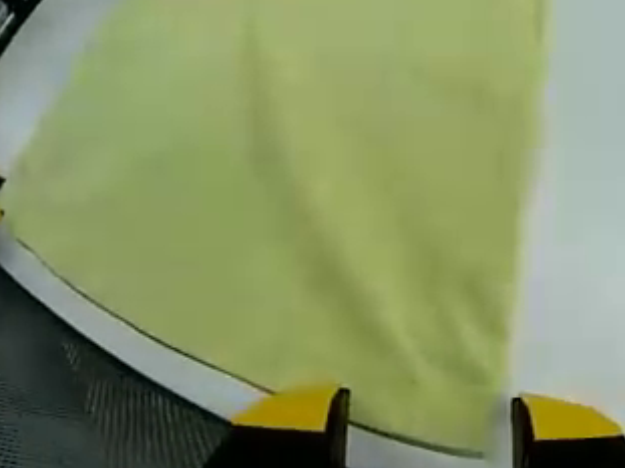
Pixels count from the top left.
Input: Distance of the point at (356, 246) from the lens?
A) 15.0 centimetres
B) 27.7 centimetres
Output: A) 15.0 centimetres
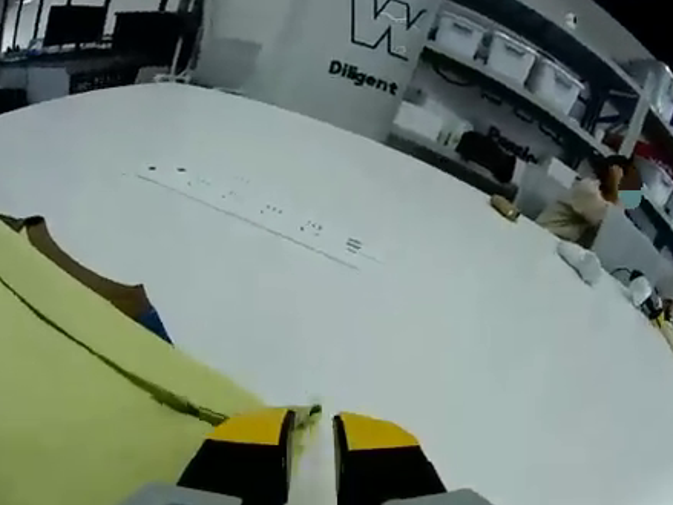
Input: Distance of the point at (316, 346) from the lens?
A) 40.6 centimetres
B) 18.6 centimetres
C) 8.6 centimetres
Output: B) 18.6 centimetres
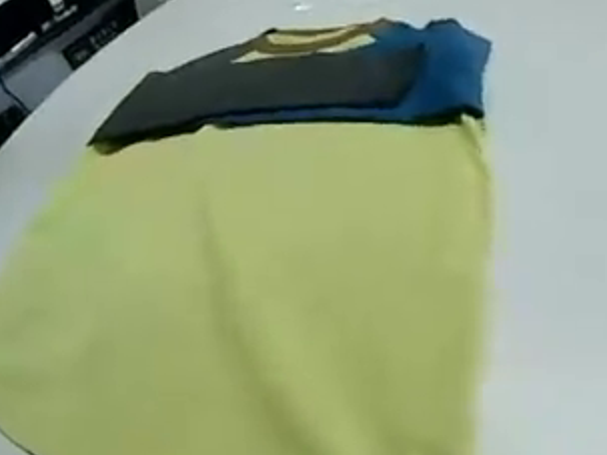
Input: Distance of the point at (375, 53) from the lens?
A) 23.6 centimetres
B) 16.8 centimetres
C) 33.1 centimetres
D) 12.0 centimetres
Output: C) 33.1 centimetres
